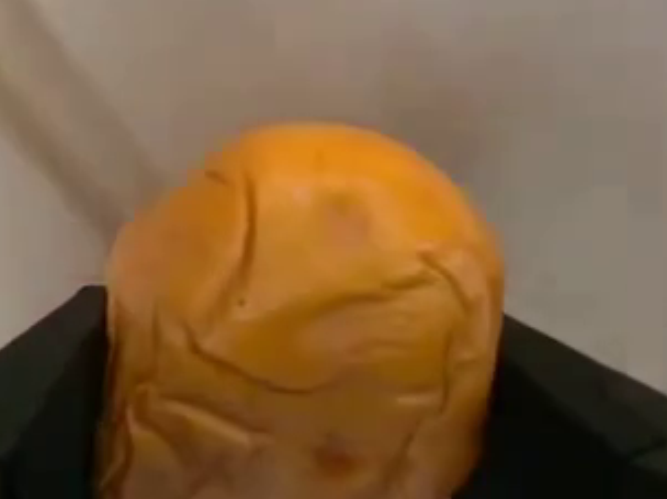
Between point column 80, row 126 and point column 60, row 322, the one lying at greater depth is point column 80, row 126.
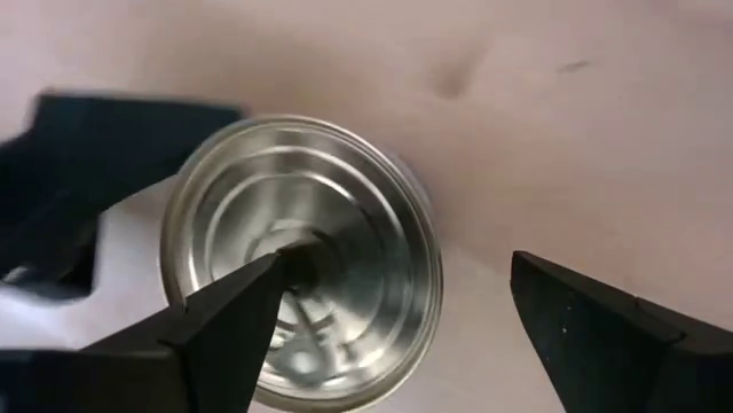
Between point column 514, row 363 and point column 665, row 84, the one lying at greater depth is point column 514, row 363.
